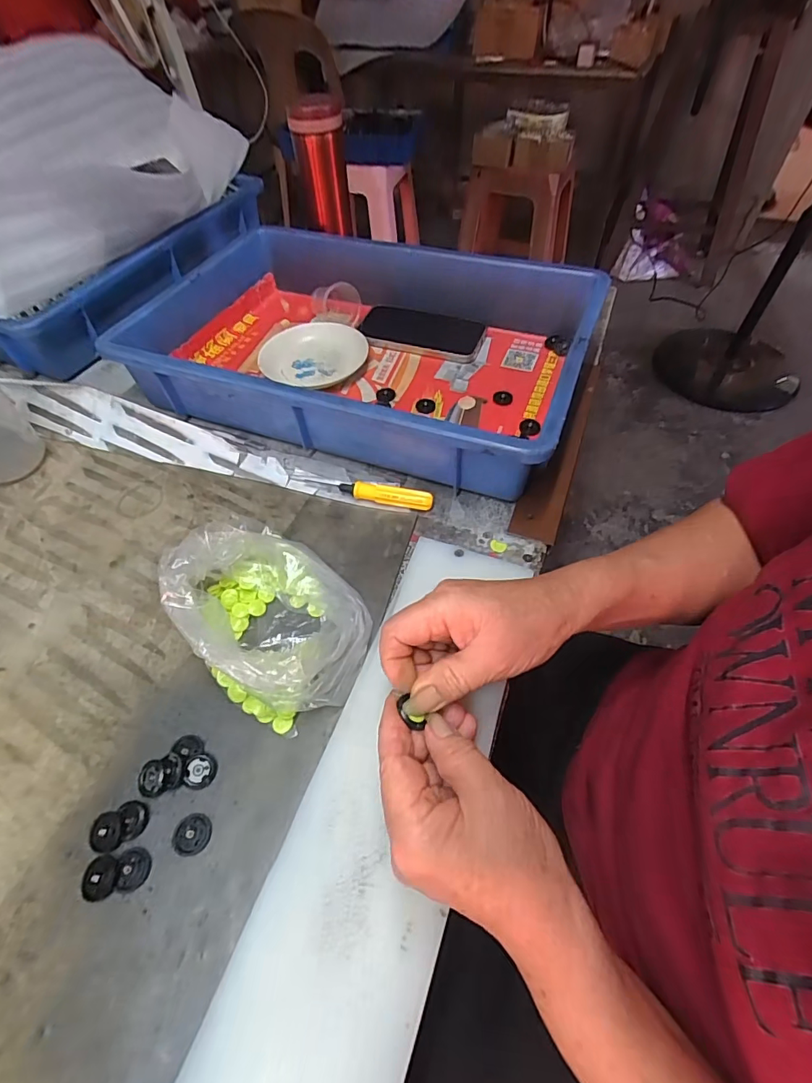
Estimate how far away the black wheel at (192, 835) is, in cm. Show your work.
Opposite edges: (192, 813), (192, 856)
True span across the view: about 2.4 cm
Apparent span = 856 - 813 = 43 px
Focal length: about 470 px
Depth = focal length * true span / apparent span = 470 * 2.4 / 43 = 26.2 cm
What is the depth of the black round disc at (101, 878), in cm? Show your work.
Opposite edges: (105, 854), (94, 903)
True span across the view: about 2.7 cm
Apparent span = sqrt((105 - 94)^2 + (903 - 854)^2) = 50 px
Depth = focal length * true span / apparent span = 470 * 2.7 / 50 = 25.4 cm
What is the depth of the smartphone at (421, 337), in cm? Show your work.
Opposite edges: (360, 322), (481, 344)
True span across the view: about 14.7 cm
Apparent span = sqrt((481 - 360)^2 + (344 - 322)^2) = 123 px
Depth = focal length * true span / apparent span = 470 * 14.7 / 123 = 56.2 cm
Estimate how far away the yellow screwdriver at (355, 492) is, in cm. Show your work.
Opposite edges: (292, 477), (433, 504)
True span across the view: about 12.8 cm
Apparent span = sqrt((433 - 292)^2 + (504 - 477)^2) = 144 px
Depth = focal length * true span / apparent span = 470 * 12.8 / 144 = 41.8 cm
